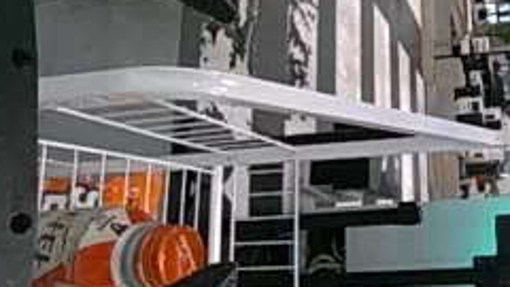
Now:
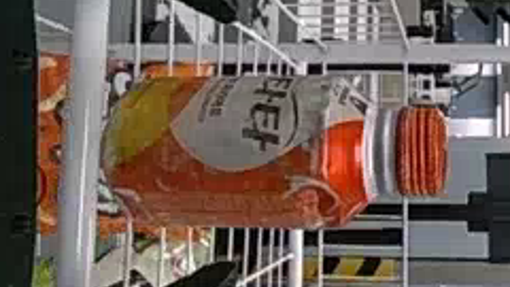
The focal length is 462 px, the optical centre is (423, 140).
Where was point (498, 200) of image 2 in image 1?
[507, 263]
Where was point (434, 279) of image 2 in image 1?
out of view
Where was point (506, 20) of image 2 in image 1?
out of view
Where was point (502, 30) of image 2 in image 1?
out of view
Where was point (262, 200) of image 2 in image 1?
out of view
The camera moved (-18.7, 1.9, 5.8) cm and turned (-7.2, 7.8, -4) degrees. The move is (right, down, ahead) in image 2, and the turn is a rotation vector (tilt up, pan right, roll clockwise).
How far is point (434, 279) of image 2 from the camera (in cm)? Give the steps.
In image 1: out of view, so can't triangulate
Estimated depth ≈ 202.3 cm
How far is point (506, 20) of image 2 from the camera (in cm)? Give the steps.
In image 1: out of view, so can't triangulate
Estimated depth ≈ 903.8 cm
